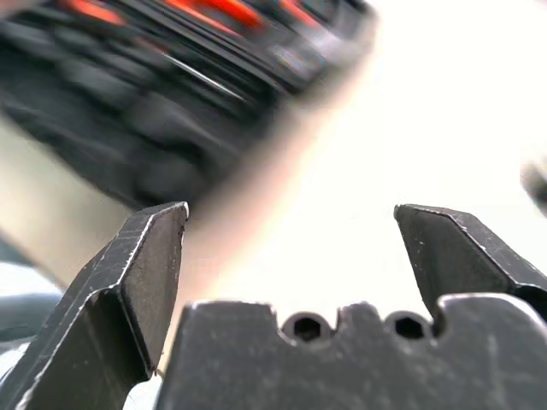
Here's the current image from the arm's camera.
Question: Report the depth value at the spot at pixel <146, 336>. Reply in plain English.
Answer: The depth of the spot at pixel <146, 336> is 2.6 in.

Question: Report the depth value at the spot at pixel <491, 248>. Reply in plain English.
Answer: The depth of the spot at pixel <491, 248> is 2.6 in.

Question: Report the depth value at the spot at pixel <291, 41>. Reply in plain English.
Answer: The depth of the spot at pixel <291, 41> is 11.6 in.

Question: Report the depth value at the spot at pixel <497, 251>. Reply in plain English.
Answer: The depth of the spot at pixel <497, 251> is 2.5 in.

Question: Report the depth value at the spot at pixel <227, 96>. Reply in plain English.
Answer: The depth of the spot at pixel <227, 96> is 10.5 in.

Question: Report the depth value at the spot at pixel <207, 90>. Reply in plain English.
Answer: The depth of the spot at pixel <207, 90> is 10.5 in.

